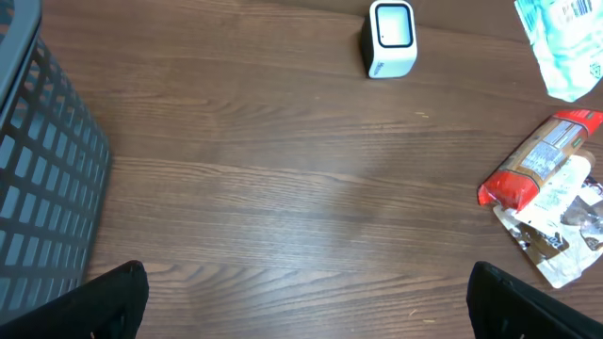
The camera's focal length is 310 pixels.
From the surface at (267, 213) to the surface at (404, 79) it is 15.5 in.
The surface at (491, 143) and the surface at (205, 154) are 21.6 in apart.
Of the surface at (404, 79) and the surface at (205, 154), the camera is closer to the surface at (205, 154).
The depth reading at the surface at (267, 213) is 19.5 in.
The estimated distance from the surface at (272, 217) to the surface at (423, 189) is 10.8 in.
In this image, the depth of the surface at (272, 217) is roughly 19.4 in.
